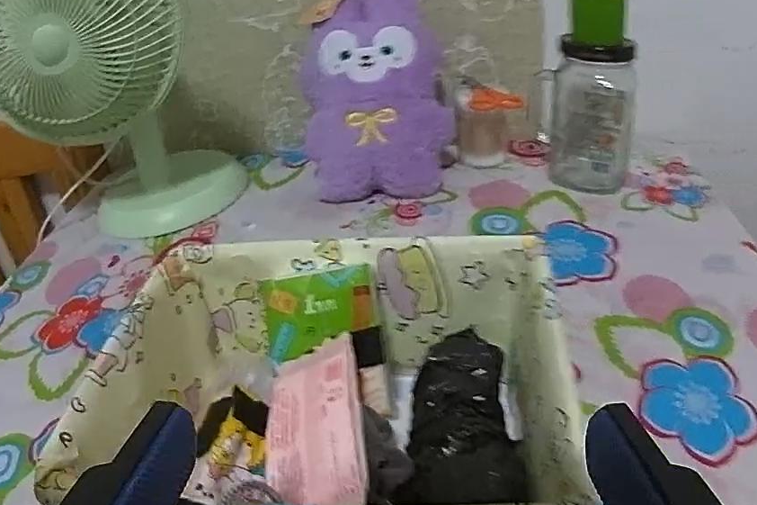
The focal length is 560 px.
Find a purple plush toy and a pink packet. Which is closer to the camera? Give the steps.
Purple plush toy: at (381, 129), depth: about 49.0 cm
Pink packet: at (316, 462), depth: about 19.0 cm
Comparison: 19.0 < 49.0
Closer: pink packet
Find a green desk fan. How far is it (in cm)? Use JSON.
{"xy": [71, 23], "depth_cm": 35.3}
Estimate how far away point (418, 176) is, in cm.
50.5
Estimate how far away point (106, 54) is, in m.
0.38
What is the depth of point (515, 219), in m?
0.47
